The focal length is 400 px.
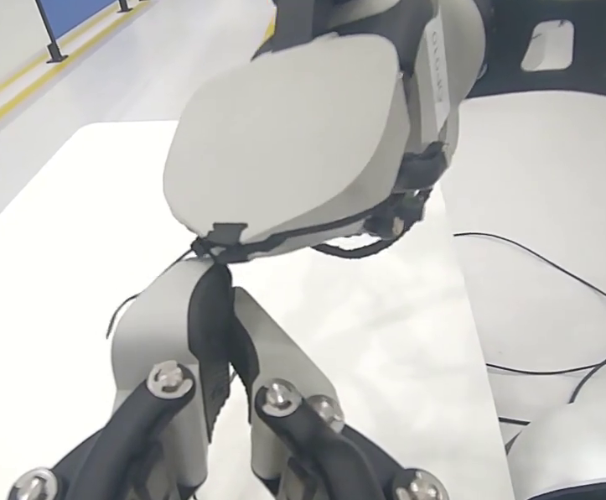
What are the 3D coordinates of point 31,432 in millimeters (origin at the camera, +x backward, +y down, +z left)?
(-287, 153, 227)

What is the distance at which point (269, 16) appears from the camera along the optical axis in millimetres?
3370

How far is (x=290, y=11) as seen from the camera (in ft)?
0.357

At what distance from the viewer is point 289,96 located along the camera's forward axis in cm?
9.7

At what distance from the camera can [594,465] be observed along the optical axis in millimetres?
555

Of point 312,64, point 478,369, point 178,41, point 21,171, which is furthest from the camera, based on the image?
point 178,41

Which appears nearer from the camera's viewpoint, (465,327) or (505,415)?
(465,327)

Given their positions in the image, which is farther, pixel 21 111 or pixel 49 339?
pixel 21 111

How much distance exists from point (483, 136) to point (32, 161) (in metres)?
2.109

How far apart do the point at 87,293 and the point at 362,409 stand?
0.305m

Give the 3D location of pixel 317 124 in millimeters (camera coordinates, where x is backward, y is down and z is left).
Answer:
(-91, -27, -3)

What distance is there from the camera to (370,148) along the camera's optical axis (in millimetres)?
84

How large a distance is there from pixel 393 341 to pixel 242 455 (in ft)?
0.549

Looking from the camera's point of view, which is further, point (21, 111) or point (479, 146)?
point (21, 111)

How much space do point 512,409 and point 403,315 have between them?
0.767 m

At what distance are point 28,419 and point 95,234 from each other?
0.249m

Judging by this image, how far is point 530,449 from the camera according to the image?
23.69 inches

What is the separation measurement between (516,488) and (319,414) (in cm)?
63.3

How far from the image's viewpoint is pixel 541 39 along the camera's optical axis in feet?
0.569

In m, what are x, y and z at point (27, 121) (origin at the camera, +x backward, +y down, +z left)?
(-2.187, -0.793, 1.635)

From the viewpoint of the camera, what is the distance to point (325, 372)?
0.346 m

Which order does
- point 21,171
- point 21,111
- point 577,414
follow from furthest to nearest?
point 21,111 > point 21,171 > point 577,414

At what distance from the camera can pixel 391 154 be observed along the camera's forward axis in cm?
8.9
